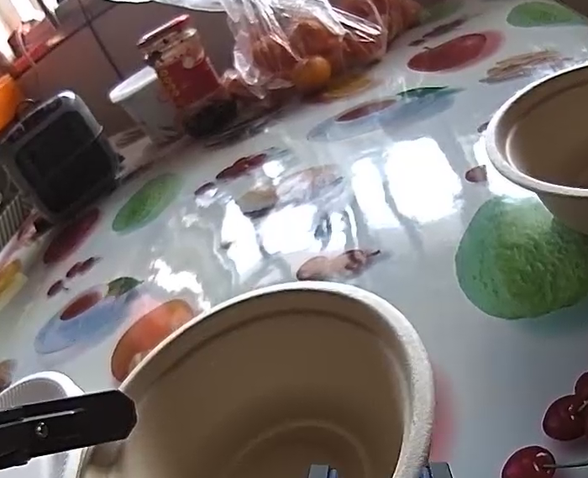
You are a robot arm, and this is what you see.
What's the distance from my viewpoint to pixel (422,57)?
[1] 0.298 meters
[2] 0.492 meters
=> [2]
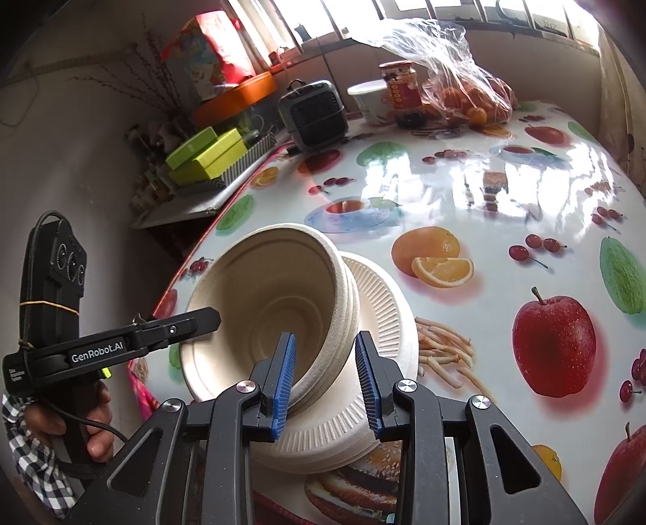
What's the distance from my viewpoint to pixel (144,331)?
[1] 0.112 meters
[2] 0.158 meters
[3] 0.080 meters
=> [1]
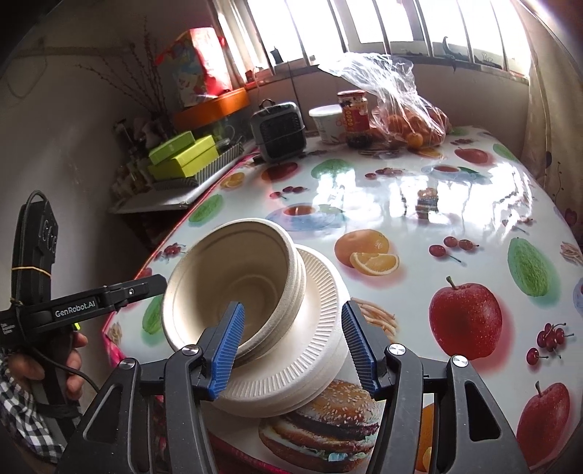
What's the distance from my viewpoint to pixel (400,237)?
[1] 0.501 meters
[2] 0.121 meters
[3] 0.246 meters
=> [3]
